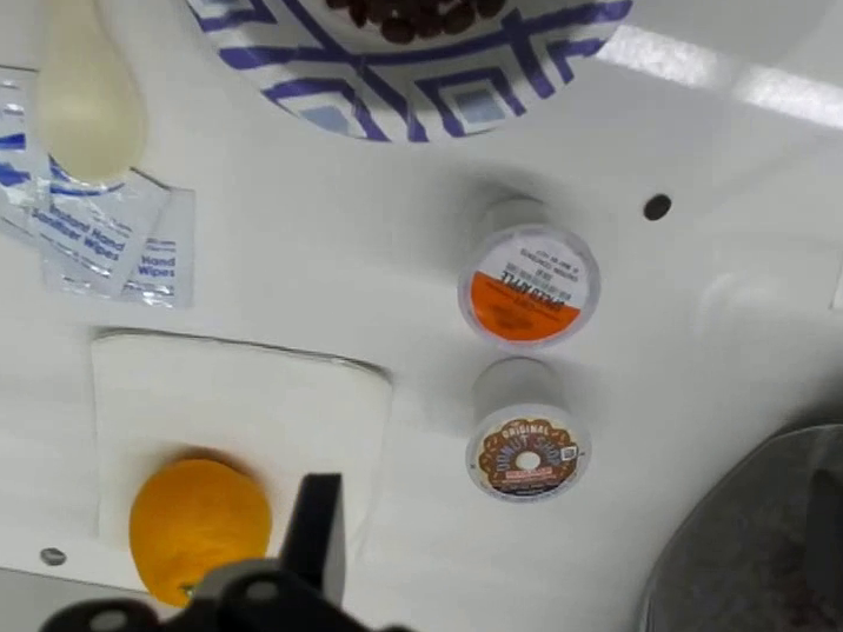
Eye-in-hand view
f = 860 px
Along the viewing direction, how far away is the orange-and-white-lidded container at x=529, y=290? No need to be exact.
12 in.

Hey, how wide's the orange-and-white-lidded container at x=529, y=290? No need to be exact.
2 in.

